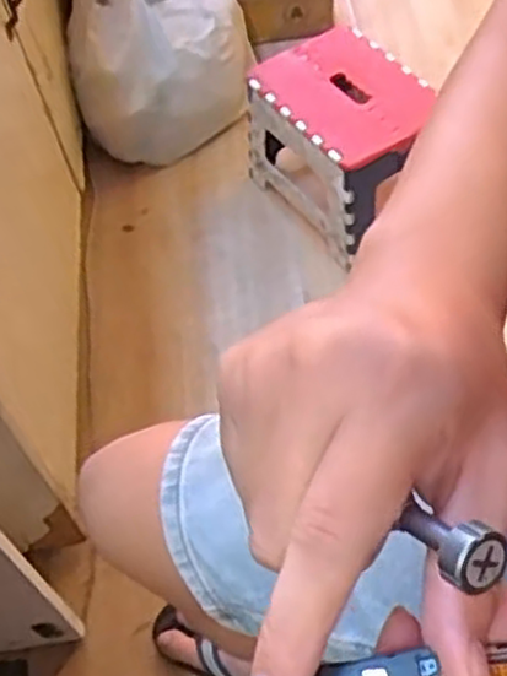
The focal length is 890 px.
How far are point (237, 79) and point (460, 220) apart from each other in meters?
1.322

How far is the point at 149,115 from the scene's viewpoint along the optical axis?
1.523 meters

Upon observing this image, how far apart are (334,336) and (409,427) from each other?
0.033 meters

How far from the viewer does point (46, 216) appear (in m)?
1.319

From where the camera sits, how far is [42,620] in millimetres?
1042

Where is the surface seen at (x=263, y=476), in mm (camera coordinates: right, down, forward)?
(3, 40, 252)

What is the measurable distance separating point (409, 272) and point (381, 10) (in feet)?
5.427

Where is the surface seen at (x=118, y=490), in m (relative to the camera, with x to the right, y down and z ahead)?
(-0.092, 0.106, 0.625)

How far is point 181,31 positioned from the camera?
4.925 feet

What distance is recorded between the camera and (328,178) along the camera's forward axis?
1313mm

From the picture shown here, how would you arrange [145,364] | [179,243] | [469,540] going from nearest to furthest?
1. [469,540]
2. [145,364]
3. [179,243]

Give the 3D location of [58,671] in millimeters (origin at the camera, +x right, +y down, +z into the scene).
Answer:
(-233, 403, 1079)

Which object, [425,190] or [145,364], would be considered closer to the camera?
[425,190]

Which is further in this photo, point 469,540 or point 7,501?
point 7,501

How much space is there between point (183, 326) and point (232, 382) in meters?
1.101

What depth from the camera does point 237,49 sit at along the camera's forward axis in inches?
61.48

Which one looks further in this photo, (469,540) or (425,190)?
(425,190)

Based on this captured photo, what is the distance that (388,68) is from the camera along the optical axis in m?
1.377

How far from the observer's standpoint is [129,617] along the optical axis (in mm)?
1113

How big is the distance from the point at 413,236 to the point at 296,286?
3.604 feet

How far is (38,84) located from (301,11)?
596mm

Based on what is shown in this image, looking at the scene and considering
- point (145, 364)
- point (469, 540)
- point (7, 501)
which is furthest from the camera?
point (145, 364)

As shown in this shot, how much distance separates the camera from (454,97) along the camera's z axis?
1.303 ft
